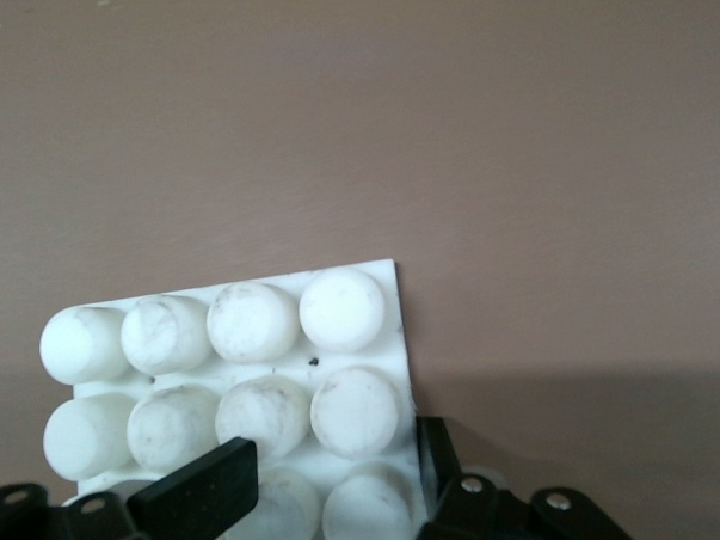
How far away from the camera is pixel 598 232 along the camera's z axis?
152 mm

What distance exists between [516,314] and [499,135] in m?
0.063

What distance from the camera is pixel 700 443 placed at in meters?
0.139

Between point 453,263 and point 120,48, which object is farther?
point 120,48

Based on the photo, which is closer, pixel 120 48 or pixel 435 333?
pixel 435 333

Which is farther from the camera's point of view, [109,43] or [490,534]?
[109,43]

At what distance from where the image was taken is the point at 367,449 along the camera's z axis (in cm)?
14.4

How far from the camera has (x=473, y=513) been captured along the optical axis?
0.100m

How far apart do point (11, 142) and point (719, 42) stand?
0.922ft

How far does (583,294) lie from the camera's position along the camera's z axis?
151 mm

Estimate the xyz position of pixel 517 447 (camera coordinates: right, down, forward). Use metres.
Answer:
(0.052, 0.058, 0.150)

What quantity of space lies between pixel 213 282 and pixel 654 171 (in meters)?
0.162

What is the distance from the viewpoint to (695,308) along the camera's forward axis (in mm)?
143

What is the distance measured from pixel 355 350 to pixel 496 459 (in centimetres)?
5.9

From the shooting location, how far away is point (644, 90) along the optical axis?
0.153 meters

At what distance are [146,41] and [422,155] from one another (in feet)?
0.429

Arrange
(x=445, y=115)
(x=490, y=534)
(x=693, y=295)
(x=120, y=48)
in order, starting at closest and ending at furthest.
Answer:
(x=490, y=534) → (x=693, y=295) → (x=445, y=115) → (x=120, y=48)

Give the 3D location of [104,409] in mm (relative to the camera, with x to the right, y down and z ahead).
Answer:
(-94, 51, 170)

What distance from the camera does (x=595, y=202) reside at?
0.502 feet

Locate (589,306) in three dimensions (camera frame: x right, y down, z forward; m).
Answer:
(0.075, 0.012, 0.150)

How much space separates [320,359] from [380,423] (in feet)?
0.106

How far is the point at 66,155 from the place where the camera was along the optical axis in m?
0.200

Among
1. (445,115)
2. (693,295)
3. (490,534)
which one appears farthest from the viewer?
(445,115)
